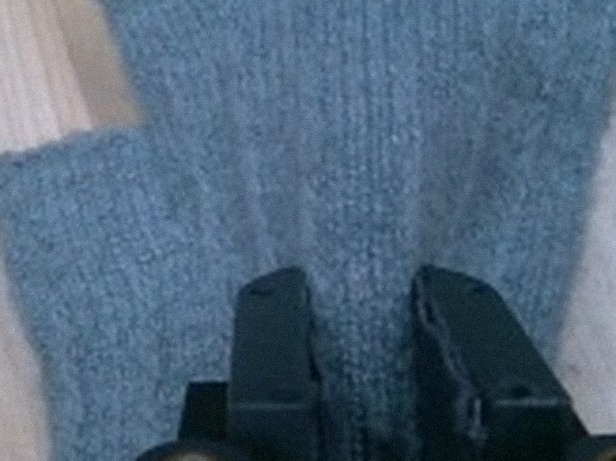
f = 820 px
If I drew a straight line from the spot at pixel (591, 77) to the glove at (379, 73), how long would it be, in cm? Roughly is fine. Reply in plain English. ~3 cm
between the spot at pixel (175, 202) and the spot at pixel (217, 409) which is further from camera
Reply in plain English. The spot at pixel (175, 202) is the farther one.
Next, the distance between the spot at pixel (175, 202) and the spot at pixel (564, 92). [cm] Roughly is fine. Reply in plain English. About 5 cm, straight-line.
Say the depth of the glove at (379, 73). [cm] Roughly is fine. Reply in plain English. It's 10 cm away.
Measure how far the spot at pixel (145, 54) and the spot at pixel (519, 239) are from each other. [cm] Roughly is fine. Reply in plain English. About 6 cm, straight-line.
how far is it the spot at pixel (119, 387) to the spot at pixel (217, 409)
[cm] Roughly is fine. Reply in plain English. ~2 cm
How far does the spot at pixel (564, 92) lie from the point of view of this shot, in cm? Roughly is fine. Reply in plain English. Roughly 11 cm from the viewpoint.
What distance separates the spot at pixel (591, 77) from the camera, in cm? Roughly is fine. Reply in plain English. The depth is 11 cm.
